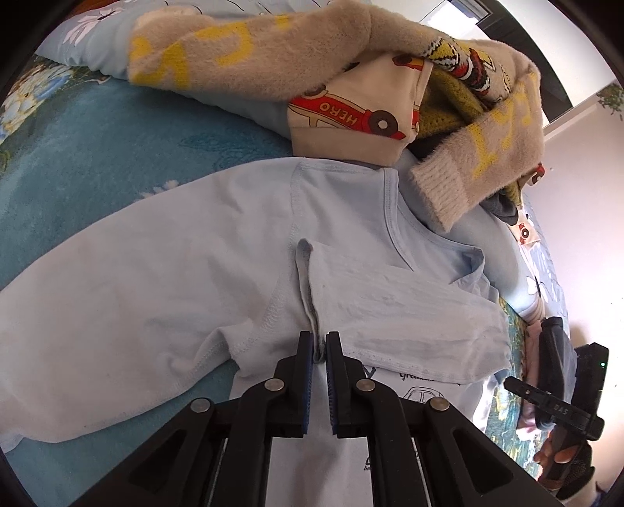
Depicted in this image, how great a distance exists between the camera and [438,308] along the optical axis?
0.210 meters

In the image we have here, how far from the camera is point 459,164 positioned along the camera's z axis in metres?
0.195

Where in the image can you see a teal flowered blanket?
[98,148]

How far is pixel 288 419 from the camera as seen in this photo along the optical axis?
67 millimetres

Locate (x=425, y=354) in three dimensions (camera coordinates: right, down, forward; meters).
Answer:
(0.098, 0.072, 0.186)

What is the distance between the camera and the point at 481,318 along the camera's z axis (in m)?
0.244

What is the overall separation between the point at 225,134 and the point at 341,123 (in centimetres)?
10.1

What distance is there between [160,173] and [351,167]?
157 millimetres

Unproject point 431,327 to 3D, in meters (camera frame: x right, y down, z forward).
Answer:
(0.107, 0.050, 0.197)

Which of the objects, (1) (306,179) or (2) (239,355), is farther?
(1) (306,179)

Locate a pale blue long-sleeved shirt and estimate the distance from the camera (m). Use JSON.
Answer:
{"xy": [164, 273], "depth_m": 0.122}

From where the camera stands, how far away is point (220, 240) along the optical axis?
0.471 ft

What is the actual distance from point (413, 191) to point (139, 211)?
237 millimetres

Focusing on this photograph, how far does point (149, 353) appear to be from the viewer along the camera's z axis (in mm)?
103

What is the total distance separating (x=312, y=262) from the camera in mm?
163

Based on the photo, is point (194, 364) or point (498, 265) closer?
point (194, 364)

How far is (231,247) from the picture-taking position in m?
0.145

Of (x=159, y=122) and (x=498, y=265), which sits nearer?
(x=159, y=122)

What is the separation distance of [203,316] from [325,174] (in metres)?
0.147
